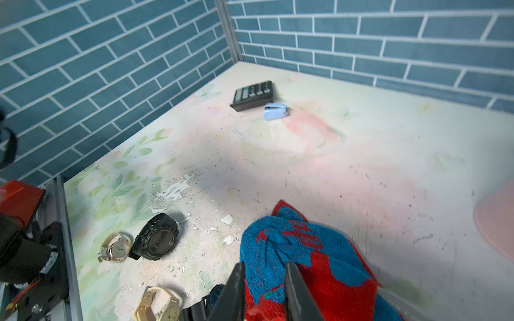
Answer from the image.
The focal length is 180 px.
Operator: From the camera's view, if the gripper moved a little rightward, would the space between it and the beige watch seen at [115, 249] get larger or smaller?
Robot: larger
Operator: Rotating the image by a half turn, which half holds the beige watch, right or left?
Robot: right
